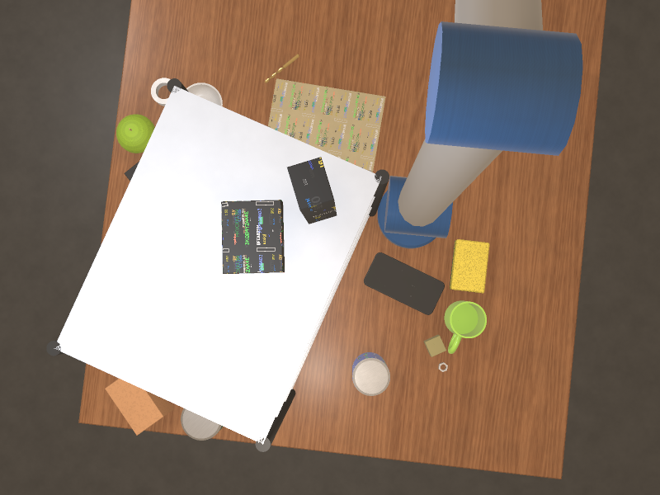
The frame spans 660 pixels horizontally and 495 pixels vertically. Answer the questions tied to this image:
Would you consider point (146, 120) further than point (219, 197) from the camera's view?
Yes

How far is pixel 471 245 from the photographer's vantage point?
1.42 meters

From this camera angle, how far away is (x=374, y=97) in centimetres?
144.8

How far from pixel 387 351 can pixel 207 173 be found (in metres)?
0.60

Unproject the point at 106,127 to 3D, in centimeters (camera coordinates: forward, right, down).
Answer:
(220.6, -65.0, -35.0)

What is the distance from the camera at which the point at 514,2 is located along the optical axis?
615mm

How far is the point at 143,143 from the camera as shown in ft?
4.65

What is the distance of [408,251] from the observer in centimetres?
144.9

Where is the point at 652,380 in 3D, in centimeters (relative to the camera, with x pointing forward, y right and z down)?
(213.0, 90.6, 37.5)

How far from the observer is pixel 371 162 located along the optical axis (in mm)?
1442

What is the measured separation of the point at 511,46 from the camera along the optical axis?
1.868 ft

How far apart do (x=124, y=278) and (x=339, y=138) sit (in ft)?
1.95

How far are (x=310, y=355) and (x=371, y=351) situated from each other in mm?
116

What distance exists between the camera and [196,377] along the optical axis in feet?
3.22

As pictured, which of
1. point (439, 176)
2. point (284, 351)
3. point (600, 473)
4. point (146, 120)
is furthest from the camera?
point (600, 473)

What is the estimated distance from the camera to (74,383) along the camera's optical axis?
2.17 meters

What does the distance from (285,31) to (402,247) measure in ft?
1.57

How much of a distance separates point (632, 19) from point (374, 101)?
1141mm

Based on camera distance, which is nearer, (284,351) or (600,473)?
(284,351)

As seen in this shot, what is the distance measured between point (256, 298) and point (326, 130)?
553mm

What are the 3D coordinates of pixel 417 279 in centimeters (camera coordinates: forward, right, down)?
(143.7, 16.5, 6.0)

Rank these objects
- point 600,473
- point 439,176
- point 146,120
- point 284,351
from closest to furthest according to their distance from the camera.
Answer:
1. point 439,176
2. point 284,351
3. point 146,120
4. point 600,473

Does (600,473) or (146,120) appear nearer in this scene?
(146,120)
